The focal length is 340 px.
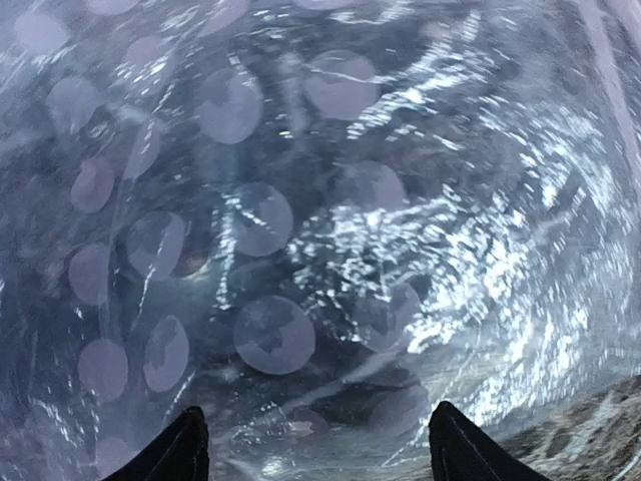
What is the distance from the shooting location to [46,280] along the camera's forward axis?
12.6 cm

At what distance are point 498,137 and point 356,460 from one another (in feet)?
0.459

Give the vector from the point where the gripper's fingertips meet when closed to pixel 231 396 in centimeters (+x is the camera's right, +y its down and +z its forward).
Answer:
(-3.3, 0.5, 2.8)

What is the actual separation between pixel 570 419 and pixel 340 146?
160 millimetres

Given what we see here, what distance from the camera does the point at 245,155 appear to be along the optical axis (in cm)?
12.3

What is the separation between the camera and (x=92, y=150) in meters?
0.126

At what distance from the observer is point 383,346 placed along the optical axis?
0.118m

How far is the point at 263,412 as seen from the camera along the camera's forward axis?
119mm

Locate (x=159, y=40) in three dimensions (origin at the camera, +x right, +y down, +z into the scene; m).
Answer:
(-0.069, -0.091, 0.127)

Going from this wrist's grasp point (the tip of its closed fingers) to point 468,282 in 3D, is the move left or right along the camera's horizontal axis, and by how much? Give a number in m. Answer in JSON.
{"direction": "right", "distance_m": 0.055}

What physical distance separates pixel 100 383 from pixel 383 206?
0.140 meters

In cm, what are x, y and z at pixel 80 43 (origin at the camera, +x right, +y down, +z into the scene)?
(-12.0, -10.3, 12.9)

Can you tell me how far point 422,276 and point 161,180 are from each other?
0.343ft

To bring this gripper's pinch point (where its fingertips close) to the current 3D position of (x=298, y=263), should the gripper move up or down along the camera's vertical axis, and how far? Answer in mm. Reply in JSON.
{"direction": "up", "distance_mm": 47}

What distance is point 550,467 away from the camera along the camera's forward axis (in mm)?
112

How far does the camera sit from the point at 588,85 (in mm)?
117

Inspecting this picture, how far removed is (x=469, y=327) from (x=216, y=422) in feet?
0.343

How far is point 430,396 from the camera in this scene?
117 mm

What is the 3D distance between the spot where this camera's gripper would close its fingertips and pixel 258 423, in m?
0.039

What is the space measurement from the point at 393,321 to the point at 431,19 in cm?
12.7

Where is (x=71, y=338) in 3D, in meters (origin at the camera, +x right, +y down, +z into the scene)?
(-0.108, 0.043, 0.124)

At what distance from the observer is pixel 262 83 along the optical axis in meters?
0.124
